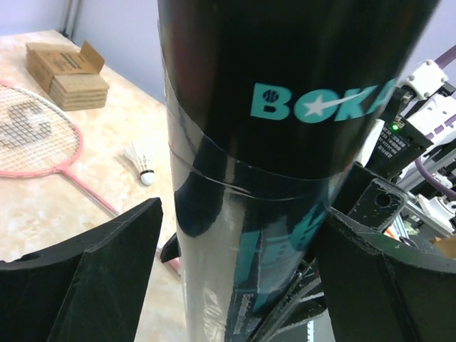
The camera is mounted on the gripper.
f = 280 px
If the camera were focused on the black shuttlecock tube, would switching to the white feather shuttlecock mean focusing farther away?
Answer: yes
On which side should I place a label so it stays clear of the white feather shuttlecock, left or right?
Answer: right
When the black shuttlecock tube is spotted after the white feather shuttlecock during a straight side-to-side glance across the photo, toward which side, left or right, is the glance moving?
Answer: right
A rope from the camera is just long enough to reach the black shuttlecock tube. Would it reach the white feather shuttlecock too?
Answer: no
